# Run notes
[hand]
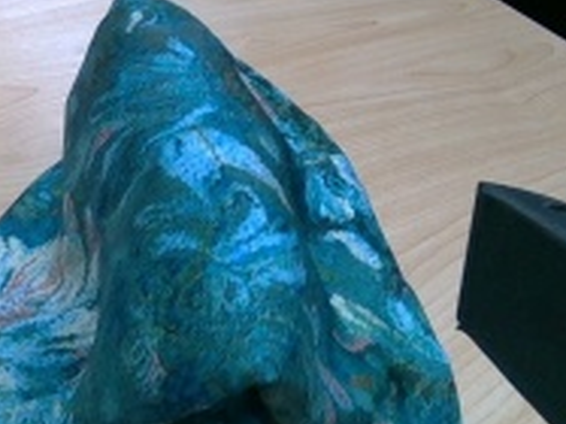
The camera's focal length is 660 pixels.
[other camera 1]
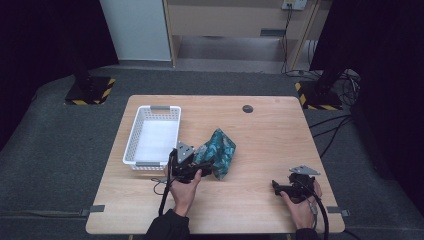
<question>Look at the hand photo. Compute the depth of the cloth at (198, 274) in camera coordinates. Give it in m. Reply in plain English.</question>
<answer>It's roughly 0.127 m from the lens.</answer>
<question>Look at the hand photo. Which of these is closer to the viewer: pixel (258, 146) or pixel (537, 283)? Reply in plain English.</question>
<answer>Going with pixel (537, 283).</answer>
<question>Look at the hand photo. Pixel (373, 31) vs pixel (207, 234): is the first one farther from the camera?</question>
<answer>Yep.</answer>
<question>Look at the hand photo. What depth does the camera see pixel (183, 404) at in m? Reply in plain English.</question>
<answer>Roughly 0.120 m.</answer>
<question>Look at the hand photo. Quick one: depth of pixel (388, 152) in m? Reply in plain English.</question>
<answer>It's about 0.350 m away.</answer>
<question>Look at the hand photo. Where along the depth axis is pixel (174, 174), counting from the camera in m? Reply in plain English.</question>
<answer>Roughly 0.142 m.</answer>
